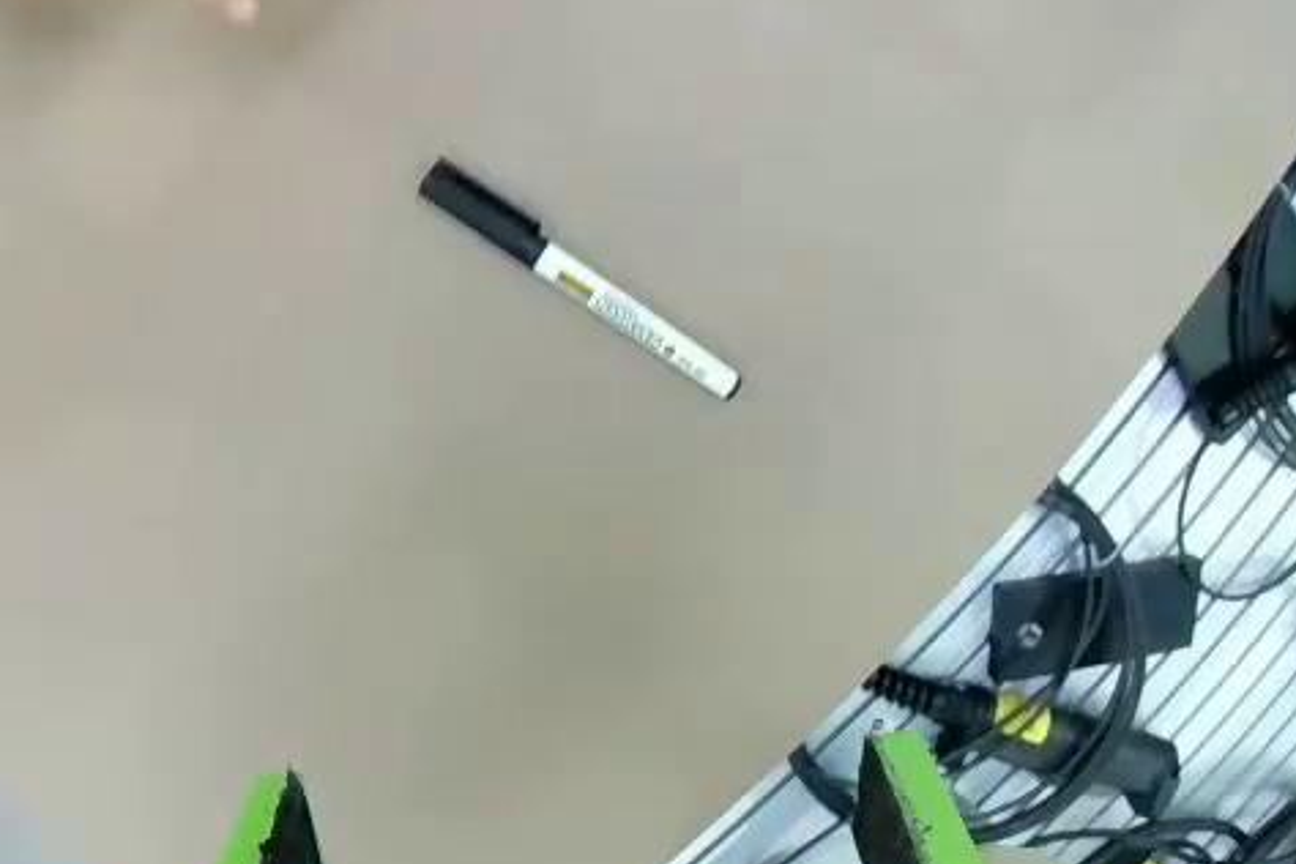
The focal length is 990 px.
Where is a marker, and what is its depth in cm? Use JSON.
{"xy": [578, 277], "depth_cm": 35.5}
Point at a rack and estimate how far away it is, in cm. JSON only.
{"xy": [1272, 682], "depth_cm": 57.1}
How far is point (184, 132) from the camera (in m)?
0.35
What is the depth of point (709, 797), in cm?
42.1
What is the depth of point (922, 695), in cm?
55.2
